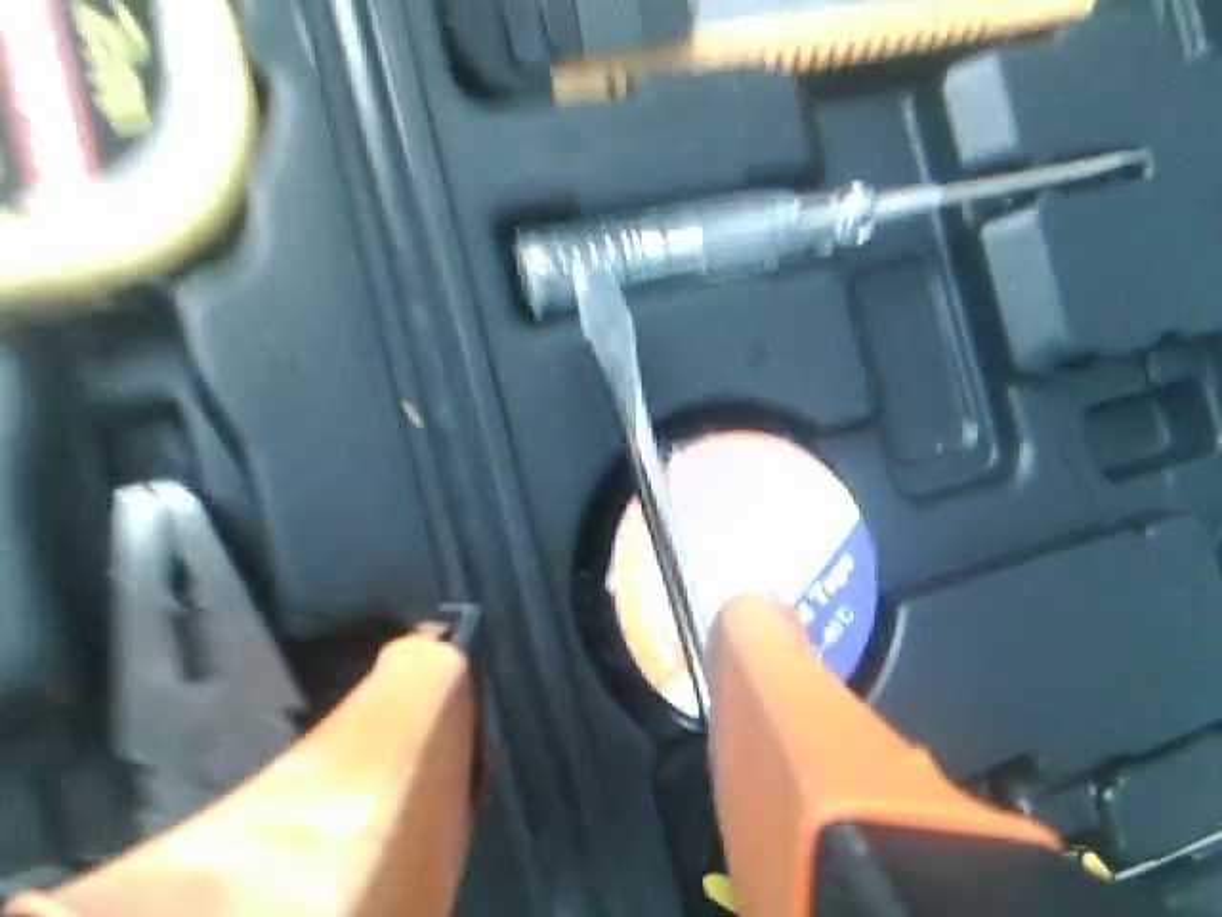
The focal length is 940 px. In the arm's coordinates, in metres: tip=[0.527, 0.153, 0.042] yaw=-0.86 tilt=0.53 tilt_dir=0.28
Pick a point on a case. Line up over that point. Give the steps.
Case: pixel (1070, 612)
Spot straight below the gripper: (553, 643)
Offset right in the image: about 0.099 m
Offset up in the image: about 0.005 m
Image right, in the arm's axes = (cos(yaw), sin(yaw)) = (cos(-0.86), sin(-0.86)) = (0.652, -0.758)
Image up, in the arm's axes = (-sin(yaw), cos(yaw)) = (0.758, 0.652)
Move = offset right * image right + offset up * image up = 0.099 * (0.652, -0.758) + 0.005 * (0.758, 0.652) = (0.068, -0.072) m
Target = tip + move = (0.527, 0.153) + (0.068, -0.072) = (0.595, 0.081) m
Distance to move = sqrt(0.068^2 + (-0.072)^2) = 0.099 m
Already lined up (within 0.02 m)? 0.099 >= 0.02, so no
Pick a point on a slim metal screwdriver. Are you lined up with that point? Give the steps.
Slim metal screwdriver: pixel (726, 237)
Spot straight below the gripper: (553, 643)
Offset right in the image: about 0.028 m
Offset up in the image: about 0.069 m
Image right, in the arm's axes = (cos(yaw), sin(yaw)) = (cos(-0.86), sin(-0.86)) = (0.652, -0.758)
Image up, in the arm's axes = (-sin(yaw), cos(yaw)) = (0.758, 0.652)
Move = offset right * image right + offset up * image up = 0.028 * (0.652, -0.758) + 0.069 * (0.758, 0.652) = (0.071, 0.024) m
Target = tip + move = (0.527, 0.153) + (0.071, 0.024) = (0.598, 0.177) m
Distance to move = sqrt(0.071^2 + 0.024^2) = 0.075 m
Lined up (within 0.02 m)? 0.075 >= 0.02, so no
